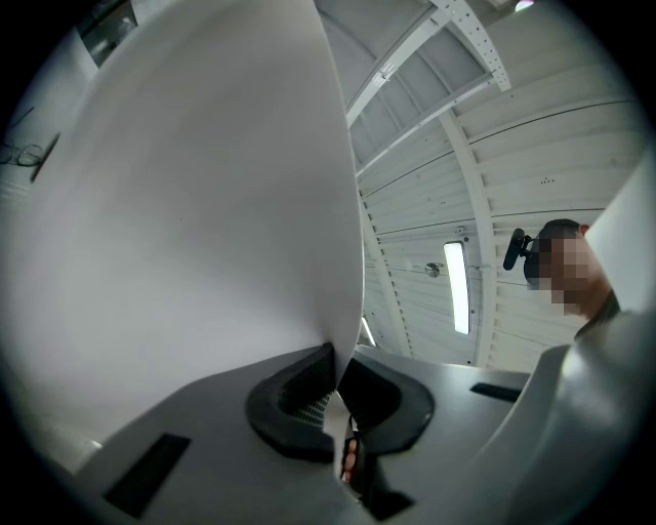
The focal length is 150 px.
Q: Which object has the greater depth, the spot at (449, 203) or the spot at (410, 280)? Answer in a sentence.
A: Out of the spot at (449, 203) and the spot at (410, 280), the one further from the camera is the spot at (410, 280).
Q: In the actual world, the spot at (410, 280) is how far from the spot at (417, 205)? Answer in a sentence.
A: Taking depth into account, the spot at (410, 280) and the spot at (417, 205) are 115 cm apart.
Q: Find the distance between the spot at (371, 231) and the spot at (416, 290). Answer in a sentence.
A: Between the spot at (371, 231) and the spot at (416, 290), the distance is 120 cm.
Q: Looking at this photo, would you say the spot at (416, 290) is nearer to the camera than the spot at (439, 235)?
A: Nope
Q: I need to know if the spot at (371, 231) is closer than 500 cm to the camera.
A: Yep
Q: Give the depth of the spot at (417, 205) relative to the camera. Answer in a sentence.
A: The depth of the spot at (417, 205) is 162 cm.
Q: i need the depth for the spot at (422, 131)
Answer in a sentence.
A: The distance from the camera to the spot at (422, 131) is 111 cm.
